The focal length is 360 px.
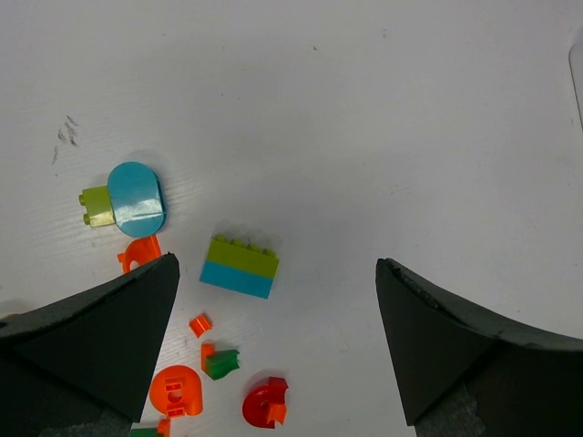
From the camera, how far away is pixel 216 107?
337 mm

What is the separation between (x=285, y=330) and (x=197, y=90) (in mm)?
248

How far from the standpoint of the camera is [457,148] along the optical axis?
406 millimetres

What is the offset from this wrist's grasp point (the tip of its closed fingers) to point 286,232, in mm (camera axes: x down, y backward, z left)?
(-6, -209, -2)

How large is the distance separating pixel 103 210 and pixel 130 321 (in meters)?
0.212

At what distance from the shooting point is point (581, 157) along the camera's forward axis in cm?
45.4

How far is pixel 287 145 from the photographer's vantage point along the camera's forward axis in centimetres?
35.5

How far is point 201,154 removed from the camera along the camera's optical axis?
0.335 m

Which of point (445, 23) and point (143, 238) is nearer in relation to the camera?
point (143, 238)

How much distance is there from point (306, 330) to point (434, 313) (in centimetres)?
29.0

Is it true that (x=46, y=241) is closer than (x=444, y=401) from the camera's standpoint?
No

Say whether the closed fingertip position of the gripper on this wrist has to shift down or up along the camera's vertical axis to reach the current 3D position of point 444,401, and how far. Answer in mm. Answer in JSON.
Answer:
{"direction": "down", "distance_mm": 26}

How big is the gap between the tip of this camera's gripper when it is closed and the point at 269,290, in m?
0.181

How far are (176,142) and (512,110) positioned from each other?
389 mm

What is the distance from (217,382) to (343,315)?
0.144 m

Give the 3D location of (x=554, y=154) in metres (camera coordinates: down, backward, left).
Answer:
(-0.083, -0.442, -0.331)

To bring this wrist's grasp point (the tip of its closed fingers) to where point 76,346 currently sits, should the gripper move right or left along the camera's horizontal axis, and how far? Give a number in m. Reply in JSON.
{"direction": "left", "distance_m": 0.042}

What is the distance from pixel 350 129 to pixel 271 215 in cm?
12.2

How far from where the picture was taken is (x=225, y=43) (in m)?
0.337

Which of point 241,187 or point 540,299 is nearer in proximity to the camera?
point 241,187

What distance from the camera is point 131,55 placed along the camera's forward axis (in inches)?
12.47

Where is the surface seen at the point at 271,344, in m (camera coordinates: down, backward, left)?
(0.125, -0.358, 0.018)

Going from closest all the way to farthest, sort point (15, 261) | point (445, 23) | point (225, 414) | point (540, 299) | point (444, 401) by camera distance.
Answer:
point (444, 401), point (15, 261), point (225, 414), point (445, 23), point (540, 299)

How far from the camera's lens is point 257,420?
1.126 feet

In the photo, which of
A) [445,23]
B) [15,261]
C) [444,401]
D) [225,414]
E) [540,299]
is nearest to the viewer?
[444,401]

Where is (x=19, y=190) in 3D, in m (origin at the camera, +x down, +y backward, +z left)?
(-0.025, -0.298, 0.229)

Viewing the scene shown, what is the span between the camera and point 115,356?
0.097 meters
